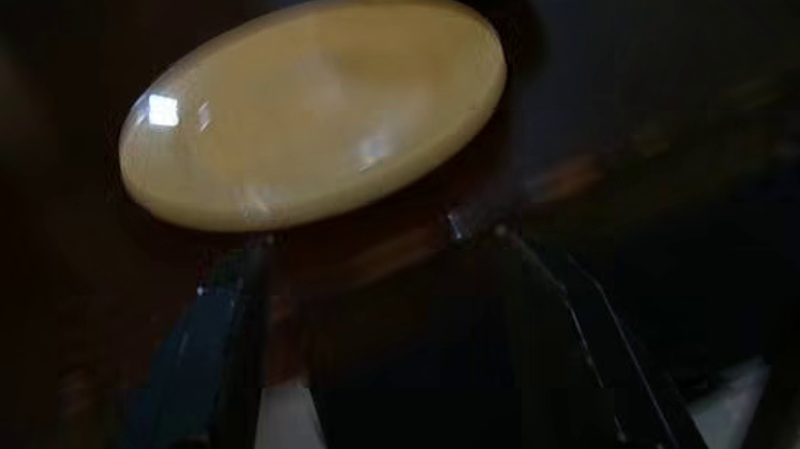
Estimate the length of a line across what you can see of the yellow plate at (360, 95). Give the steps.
Actual size ≈ 19.2 cm
Edge pixels: (121, 175), (501, 48)
Size in the image = √((501 - 121)² + (175 - 48)²) = 401 px
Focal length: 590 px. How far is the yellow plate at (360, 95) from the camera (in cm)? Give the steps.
Depth = focal length × actual size / size in the image = 590 × 19.2 / 401 = 28.2 cm
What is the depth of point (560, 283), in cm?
8.2
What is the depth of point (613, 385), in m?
0.068
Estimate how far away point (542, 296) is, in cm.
8.5
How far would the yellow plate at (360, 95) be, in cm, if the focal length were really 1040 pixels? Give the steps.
Depth = focal length × actual size / size in the image = 1040 × 19.2 / 401 = 49.8 cm
